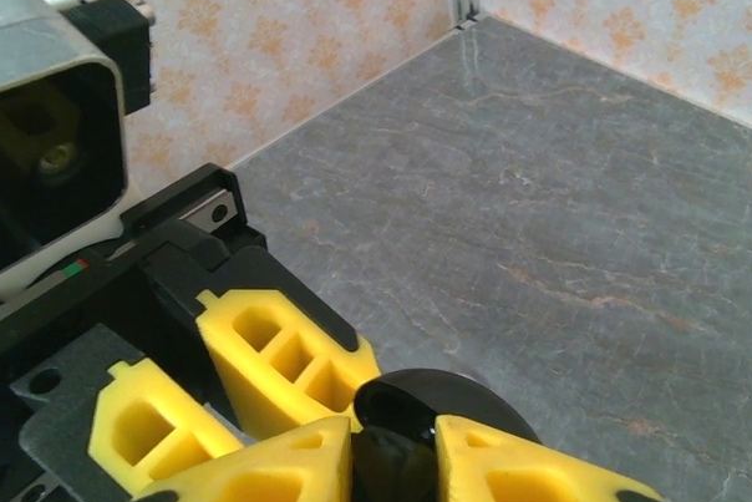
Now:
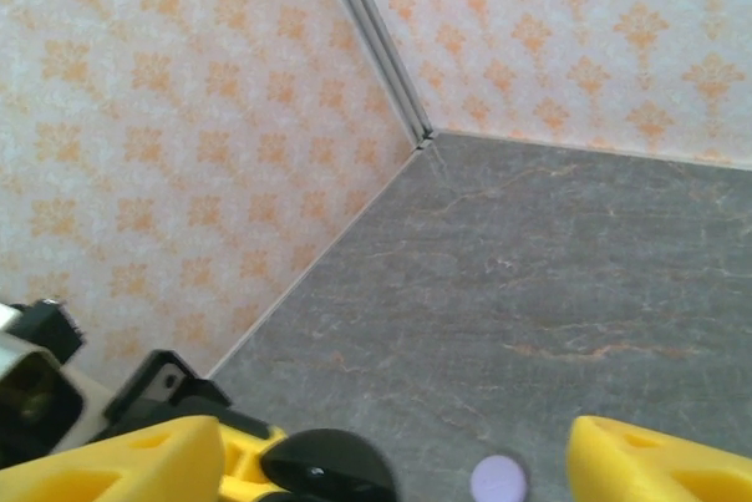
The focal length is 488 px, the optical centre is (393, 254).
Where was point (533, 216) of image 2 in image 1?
[568, 138]
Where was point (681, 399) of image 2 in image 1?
[671, 371]
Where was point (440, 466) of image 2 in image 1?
[396, 368]
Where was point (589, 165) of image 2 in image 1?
[645, 101]
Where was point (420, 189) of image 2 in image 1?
[449, 72]
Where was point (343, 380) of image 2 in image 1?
[312, 252]
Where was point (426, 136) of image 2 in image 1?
[470, 16]
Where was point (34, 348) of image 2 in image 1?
moved
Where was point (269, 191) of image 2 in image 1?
[280, 19]
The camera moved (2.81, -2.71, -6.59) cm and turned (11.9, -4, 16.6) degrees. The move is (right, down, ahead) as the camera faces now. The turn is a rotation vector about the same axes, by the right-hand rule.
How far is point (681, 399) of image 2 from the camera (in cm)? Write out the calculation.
Same point in image 1: (671, 371)
Lens distortion: small
Corrected for the turn = (671, 371) rotated by (-11.9, 4, -16.6) degrees = (776, 390)
Parallax in x = 776 - 681 = 95 px
Pixels from centre = 776 - 393 = 383 px
Depth = (focal length * move right - pixels from centre * move ahead) / parallax = (488 * 2.81 - 383 * (-6.59)) / 95 = (1371.28 - (-2523.97)) / 95 = 3895.25 / 95 = 41.0 cm
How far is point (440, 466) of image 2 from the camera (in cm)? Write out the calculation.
Same point in image 1: (396, 368)
Lens distortion: small
Corrected for the turn = (396, 368) rotated by (-11.9, 4, -16.6) degrees = (482, 470)
Parallax in x = 482 - 440 = 42 px
Pixels from centre = 482 - 393 = 89 px
Depth = (focal length * move right - pixels from centre * move ahead) / parallax = (488 * 2.81 - 89 * (-6.59)) / 42 = (1371.28 - (-586.51)) / 42 = 1957.79 / 42 = 46.6 cm
